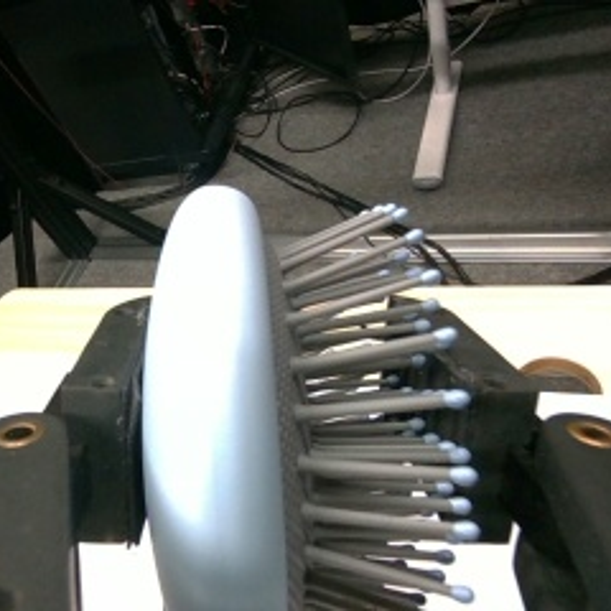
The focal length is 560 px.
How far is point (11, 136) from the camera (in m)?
1.41
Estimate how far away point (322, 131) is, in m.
1.69
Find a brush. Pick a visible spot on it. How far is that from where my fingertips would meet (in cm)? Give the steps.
Where the fingertips would meet: at (271, 336), depth ≈ 11.2 cm
Brush: at (309, 507), depth ≈ 7.8 cm
Forward = object depth - fingertip depth = 7.8 - 11.2 = -3.4 cm
Right of the fingertips ≈ 0.3 cm
Down from the fingertips ≈ 2.2 cm
Total distance = sqrt(forward^2 + right^2 + down^2) = sqrt((-3.4)^2 + 0.3^2 + 2.2^2) = 4.1 cm
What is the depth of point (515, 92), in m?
1.48
